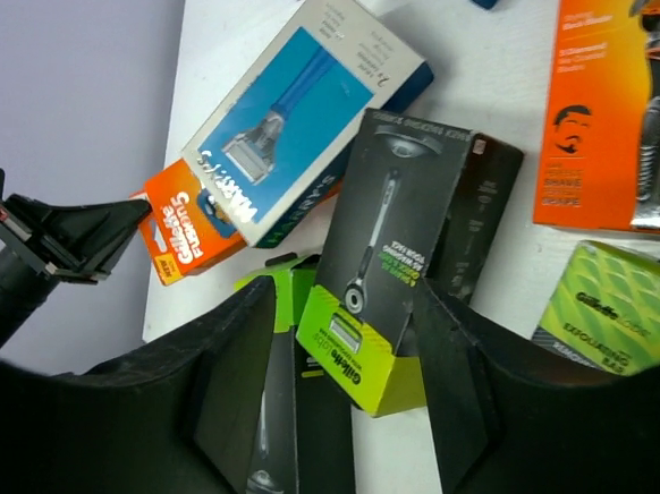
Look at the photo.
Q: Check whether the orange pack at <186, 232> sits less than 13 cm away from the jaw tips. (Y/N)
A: N
